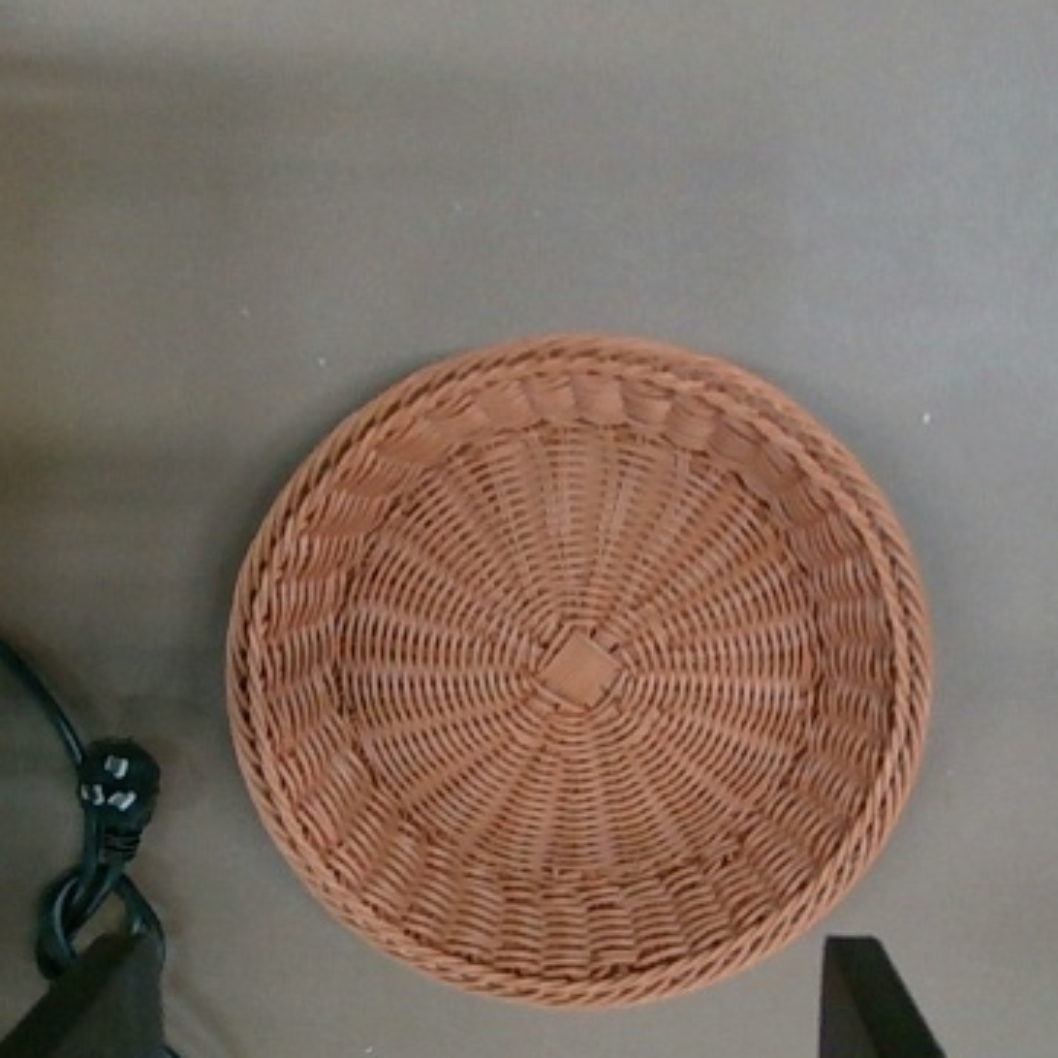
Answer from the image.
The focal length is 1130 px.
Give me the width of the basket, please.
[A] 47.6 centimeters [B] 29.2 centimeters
[B]
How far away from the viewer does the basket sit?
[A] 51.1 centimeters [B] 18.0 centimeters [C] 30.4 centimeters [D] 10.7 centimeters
[A]
